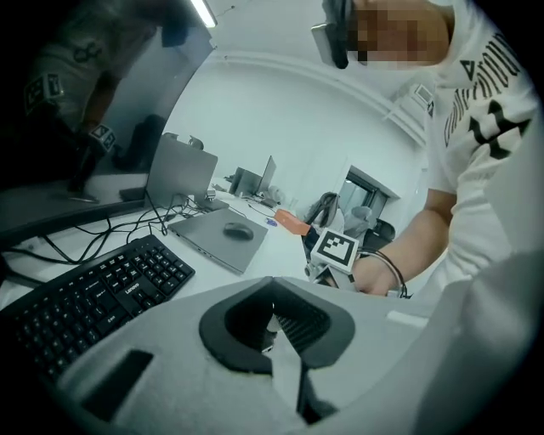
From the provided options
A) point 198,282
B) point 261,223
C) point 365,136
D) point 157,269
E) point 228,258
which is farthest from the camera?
point 365,136

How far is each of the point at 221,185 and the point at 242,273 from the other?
120.7cm

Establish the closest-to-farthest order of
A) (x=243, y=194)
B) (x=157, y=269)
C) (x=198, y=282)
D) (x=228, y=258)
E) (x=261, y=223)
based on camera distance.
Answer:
(x=157, y=269) < (x=198, y=282) < (x=228, y=258) < (x=261, y=223) < (x=243, y=194)

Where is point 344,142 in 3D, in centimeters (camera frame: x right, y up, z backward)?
(117.9, 117.8, -175.3)

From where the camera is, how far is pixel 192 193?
514 millimetres

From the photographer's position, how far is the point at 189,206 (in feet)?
1.629

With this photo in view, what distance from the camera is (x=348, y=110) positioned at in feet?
5.320

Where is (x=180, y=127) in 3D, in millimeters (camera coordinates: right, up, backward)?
(-1874, 1800, -2014)

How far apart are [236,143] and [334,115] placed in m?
1.712

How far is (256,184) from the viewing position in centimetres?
140.5

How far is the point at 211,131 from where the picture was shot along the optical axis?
1.983 meters

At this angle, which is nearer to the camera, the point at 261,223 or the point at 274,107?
the point at 261,223

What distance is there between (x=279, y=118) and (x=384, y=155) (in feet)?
6.278

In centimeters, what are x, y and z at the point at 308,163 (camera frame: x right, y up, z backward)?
(57.4, 81.4, -190.7)

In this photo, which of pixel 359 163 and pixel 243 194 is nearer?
pixel 243 194

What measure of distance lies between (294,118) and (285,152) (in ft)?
2.000

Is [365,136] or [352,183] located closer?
[365,136]

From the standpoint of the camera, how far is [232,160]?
2.058 meters

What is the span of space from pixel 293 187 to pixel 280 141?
775 mm

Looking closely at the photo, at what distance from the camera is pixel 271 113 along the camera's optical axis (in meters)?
1.810

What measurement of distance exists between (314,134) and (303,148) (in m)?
0.288

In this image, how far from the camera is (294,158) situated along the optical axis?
75.69 inches

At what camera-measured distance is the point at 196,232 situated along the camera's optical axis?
13.84 inches
